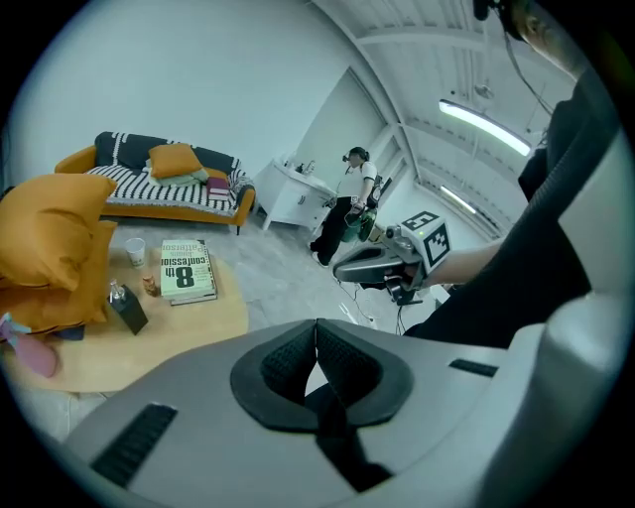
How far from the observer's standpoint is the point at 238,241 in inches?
57.21

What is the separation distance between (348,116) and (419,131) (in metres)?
1.443

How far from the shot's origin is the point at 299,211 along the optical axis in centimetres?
201.3

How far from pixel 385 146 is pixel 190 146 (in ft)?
11.696

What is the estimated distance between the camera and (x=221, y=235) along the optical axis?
1.376 meters

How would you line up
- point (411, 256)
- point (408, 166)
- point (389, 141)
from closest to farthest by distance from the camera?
point (411, 256), point (389, 141), point (408, 166)

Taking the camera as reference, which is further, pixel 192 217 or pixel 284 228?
pixel 284 228

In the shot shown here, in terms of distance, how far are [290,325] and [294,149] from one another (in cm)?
222.1

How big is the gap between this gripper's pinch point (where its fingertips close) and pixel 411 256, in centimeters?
16.9

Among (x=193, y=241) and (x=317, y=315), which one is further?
(x=317, y=315)

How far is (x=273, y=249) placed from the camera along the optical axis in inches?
65.71

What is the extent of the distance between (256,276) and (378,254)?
1.203m

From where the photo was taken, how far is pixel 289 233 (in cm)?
213.7

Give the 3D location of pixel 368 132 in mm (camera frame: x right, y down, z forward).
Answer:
(1024, -2254, 2341)

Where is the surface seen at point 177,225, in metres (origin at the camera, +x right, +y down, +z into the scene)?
(-1.307, -0.228, 1.107)

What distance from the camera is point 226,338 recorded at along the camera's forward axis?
0.383 metres

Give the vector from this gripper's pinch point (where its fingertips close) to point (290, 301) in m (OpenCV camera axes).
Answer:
(-0.223, 0.390, 1.128)

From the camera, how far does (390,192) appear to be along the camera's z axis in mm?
3931

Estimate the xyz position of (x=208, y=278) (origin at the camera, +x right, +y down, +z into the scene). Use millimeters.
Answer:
(-362, 98, 442)

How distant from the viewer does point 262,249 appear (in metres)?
1.570

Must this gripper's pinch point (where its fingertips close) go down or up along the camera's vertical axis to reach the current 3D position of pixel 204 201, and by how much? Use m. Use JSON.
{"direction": "up", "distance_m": 0.444}

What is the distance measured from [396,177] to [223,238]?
456.1 cm

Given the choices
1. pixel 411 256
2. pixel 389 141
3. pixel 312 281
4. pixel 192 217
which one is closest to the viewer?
pixel 411 256

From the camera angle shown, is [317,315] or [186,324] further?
[317,315]

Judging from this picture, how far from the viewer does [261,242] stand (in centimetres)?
164.7

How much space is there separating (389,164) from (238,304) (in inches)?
168.21

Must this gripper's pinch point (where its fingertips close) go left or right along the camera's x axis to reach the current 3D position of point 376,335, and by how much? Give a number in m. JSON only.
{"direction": "right", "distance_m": 0.024}
